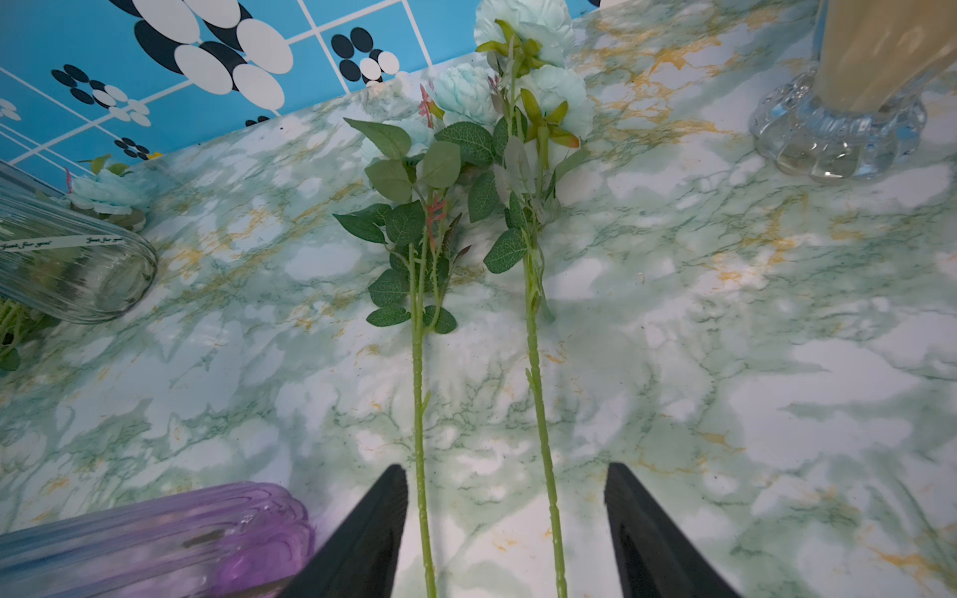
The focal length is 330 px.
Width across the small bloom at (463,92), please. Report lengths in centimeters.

4.6 cm

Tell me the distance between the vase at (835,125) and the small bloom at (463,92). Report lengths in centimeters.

26.1 cm

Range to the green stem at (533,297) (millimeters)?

218 mm

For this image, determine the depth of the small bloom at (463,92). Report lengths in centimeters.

27.2 cm

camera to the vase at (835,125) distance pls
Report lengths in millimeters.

221 mm

